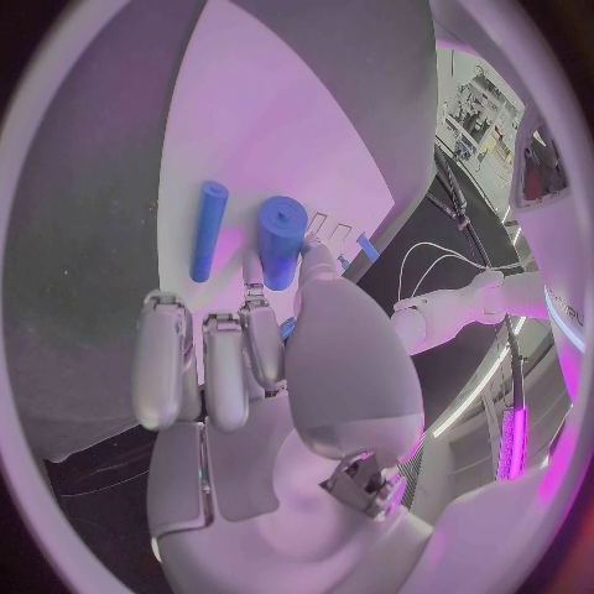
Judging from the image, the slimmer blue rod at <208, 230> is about 5 cm long.
